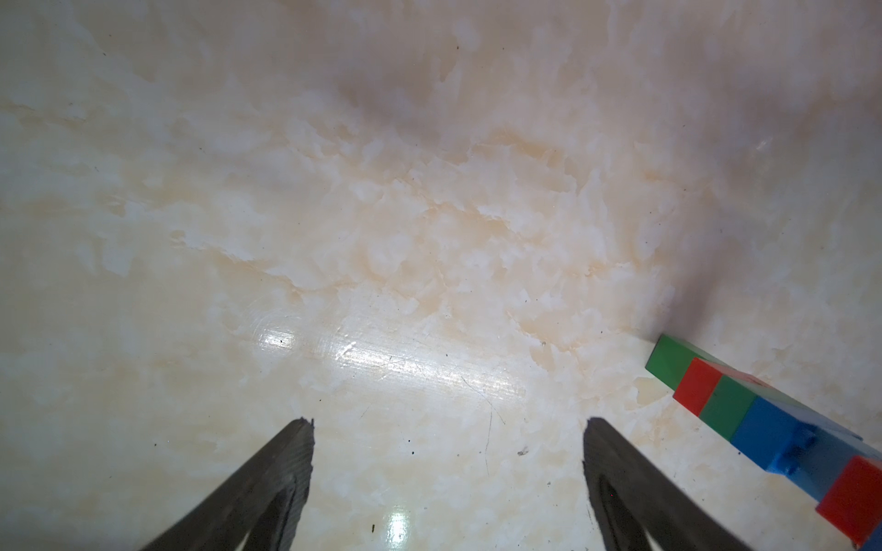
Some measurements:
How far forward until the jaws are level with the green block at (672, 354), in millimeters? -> 121 millimeters
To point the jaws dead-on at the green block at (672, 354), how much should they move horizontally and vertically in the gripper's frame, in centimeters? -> Right by 17.7 centimeters / down by 7.6 centimeters
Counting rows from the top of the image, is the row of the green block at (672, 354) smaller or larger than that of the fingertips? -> Smaller
